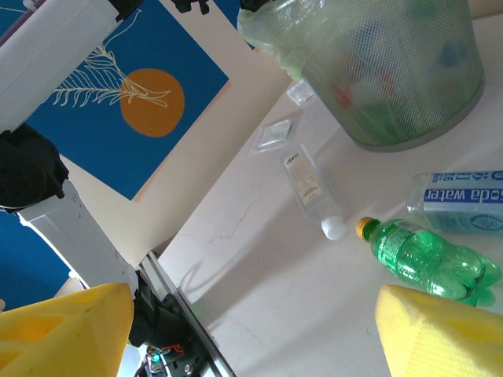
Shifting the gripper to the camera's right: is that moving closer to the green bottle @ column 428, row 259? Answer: Yes.
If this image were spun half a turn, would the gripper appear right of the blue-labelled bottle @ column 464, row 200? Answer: Yes.
